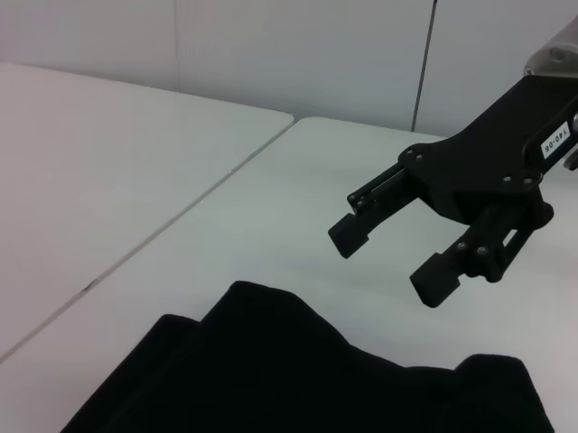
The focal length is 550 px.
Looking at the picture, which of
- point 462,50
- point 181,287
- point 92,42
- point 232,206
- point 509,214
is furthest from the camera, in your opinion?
point 92,42

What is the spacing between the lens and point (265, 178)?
615 mm

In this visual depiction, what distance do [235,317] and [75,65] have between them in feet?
2.300

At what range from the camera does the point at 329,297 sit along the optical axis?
43.4 cm

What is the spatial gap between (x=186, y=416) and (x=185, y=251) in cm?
18.5

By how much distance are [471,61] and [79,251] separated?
0.541 m

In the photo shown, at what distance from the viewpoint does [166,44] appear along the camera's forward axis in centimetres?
85.2

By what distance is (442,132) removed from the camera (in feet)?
2.552

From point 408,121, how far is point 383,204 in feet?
1.504

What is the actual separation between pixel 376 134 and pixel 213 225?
324 mm

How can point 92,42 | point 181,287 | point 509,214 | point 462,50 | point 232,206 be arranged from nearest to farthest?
point 509,214 < point 181,287 < point 232,206 < point 462,50 < point 92,42

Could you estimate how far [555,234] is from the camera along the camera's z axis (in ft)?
1.758

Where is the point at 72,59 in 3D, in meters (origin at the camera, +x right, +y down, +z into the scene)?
(-0.347, -0.266, 0.918)

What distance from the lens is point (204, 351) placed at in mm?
358

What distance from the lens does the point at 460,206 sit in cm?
32.1

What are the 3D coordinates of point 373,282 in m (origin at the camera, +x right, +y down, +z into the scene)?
(0.075, 0.052, 0.453)

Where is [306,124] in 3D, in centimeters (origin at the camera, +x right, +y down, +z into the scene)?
(3.3, -13.5, 77.2)

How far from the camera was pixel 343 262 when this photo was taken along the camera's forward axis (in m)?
0.477

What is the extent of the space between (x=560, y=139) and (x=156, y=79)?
697 millimetres

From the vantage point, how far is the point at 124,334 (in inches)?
15.19

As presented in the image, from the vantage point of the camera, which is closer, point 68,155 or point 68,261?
point 68,261

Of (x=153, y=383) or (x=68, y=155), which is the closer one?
(x=153, y=383)

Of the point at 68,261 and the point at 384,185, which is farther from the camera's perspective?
the point at 68,261
